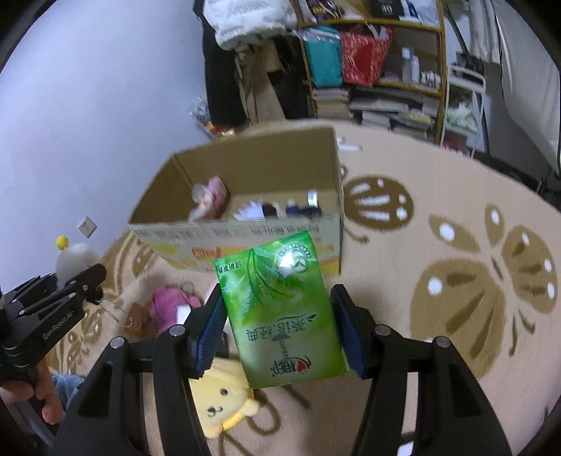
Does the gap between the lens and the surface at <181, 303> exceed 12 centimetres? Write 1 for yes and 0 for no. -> 1
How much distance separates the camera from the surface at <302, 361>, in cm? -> 8.6 centimetres
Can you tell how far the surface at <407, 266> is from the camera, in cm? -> 22.4 centimetres
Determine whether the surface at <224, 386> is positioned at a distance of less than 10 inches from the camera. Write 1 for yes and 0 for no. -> 1
